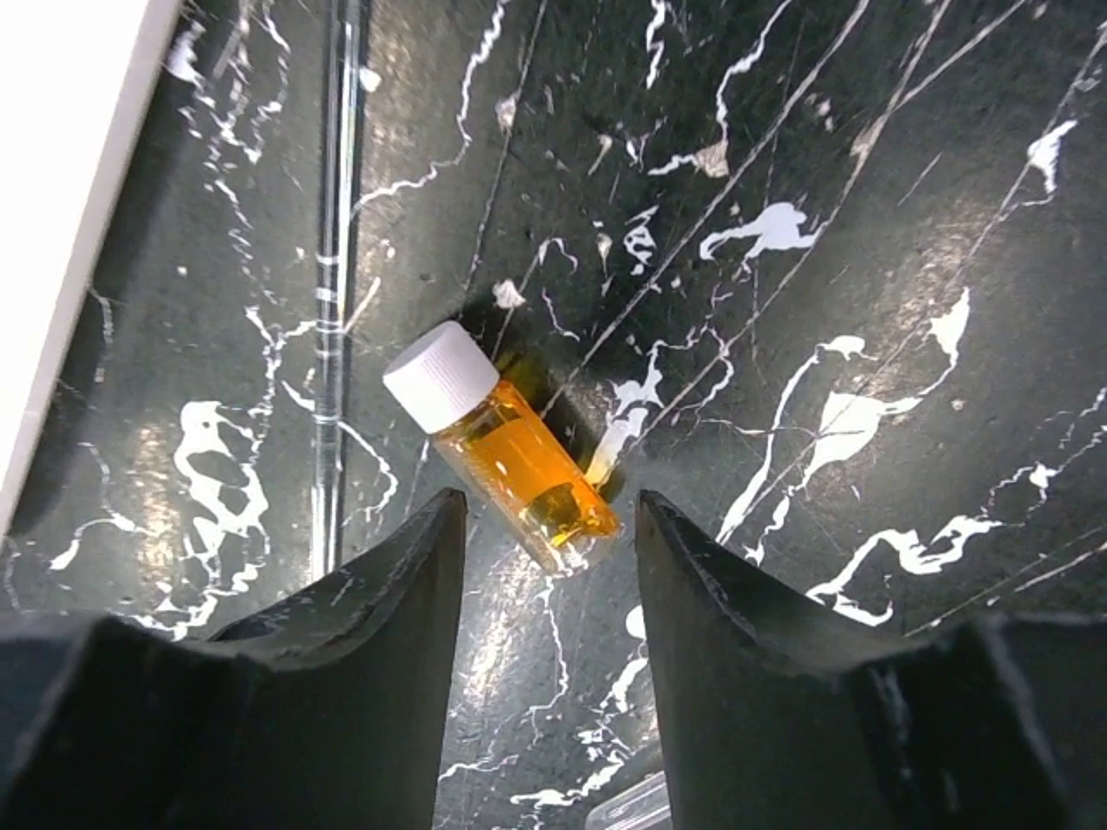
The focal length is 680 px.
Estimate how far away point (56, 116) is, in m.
0.13
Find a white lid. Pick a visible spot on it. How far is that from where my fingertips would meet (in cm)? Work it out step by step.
Where the fingertips would meet: at (552, 510), depth ~ 14.9 cm
White lid: at (443, 376), depth ~ 13.6 cm
Ahead = object depth - fingertip depth = 13.6 - 14.9 = -1.3 cm
Right of the fingertips ~ -2.2 cm
Down from the fingertips ~ -2.9 cm
Straight-line distance = sqrt(ahead**2 + right**2 + down**2) = sqrt((-1.3)**2 + (-2.2)**2 + (-2.9)**2) = 3.9 cm
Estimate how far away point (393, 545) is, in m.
0.11
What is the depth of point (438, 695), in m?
0.11
